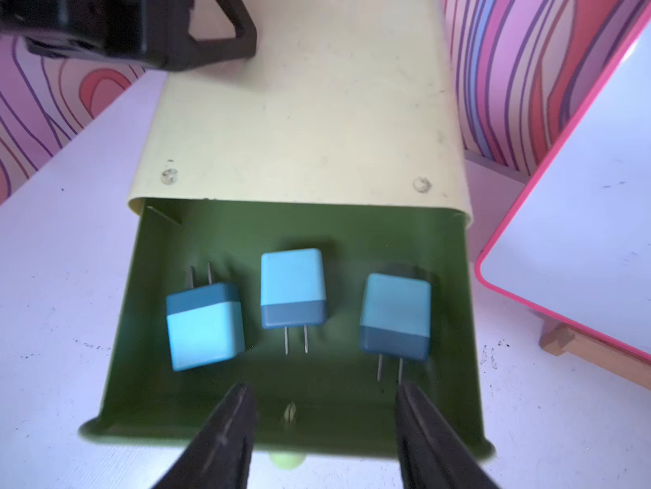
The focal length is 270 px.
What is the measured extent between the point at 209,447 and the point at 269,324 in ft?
0.304

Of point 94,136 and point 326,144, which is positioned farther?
point 94,136

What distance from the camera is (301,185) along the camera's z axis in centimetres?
14.9

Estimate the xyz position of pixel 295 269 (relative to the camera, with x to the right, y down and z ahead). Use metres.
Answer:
(-0.019, 0.014, 0.172)

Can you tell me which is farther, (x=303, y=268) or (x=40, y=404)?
(x=40, y=404)

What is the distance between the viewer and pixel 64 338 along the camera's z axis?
33.1cm

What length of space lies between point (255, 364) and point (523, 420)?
11.68 inches

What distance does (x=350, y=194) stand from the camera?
147 mm

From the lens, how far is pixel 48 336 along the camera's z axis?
0.333 meters

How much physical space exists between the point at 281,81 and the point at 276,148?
0.149ft

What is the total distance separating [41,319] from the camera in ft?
1.115

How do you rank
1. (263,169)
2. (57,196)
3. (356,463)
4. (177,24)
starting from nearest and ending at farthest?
(177,24)
(263,169)
(356,463)
(57,196)

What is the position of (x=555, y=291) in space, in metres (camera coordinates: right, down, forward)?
(0.224, 0.043, 0.260)

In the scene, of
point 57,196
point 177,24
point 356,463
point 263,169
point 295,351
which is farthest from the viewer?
point 57,196

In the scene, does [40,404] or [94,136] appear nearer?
[40,404]

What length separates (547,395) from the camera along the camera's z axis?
294 mm

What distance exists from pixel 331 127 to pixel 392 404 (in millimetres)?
161

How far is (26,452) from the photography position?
0.292 metres

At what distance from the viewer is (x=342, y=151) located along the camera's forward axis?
15.6cm

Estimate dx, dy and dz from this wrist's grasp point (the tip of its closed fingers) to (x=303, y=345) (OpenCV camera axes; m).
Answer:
(-0.018, 0.011, 0.085)

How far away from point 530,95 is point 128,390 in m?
0.494

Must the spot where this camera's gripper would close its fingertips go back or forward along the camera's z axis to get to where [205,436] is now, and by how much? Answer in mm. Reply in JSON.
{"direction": "back", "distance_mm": 22}

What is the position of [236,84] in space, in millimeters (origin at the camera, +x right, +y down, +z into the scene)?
(-54, -91, 169)

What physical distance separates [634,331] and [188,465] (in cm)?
37.2

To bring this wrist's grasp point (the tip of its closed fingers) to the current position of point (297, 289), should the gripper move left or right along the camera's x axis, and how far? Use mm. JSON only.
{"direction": "left", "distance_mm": 20}

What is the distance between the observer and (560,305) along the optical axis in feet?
0.867

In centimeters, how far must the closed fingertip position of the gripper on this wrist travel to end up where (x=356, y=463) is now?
24.4
